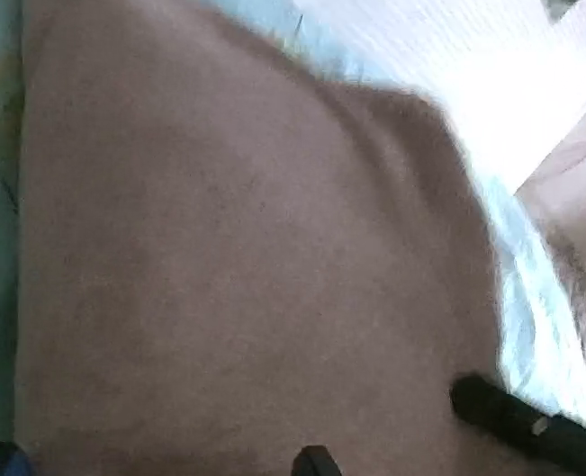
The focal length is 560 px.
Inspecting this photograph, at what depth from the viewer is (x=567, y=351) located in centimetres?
61.0

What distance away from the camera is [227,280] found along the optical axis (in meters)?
0.151

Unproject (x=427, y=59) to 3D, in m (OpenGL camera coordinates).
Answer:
(0.147, 0.186, -0.558)

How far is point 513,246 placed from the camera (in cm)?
59.9

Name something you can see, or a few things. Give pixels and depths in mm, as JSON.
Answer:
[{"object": "folded mauve-pink knit garment", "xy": [243, 336], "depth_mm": 146}]

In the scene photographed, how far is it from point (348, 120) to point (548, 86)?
60.5 cm

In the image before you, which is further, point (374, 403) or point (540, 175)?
point (540, 175)

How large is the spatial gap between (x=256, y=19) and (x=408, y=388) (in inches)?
10.39

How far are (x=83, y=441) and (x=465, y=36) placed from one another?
0.574m

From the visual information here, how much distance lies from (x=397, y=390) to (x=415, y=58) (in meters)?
0.448

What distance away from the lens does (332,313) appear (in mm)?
174

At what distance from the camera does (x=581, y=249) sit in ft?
5.933

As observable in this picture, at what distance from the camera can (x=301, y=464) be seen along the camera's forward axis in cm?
10.8

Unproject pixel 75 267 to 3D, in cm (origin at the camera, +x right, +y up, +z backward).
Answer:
(-5.5, -0.7, -13.5)

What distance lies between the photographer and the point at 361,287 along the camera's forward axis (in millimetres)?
190

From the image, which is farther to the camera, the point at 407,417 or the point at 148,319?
the point at 407,417

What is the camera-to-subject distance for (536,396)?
0.431m

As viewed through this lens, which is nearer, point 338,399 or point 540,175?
point 338,399
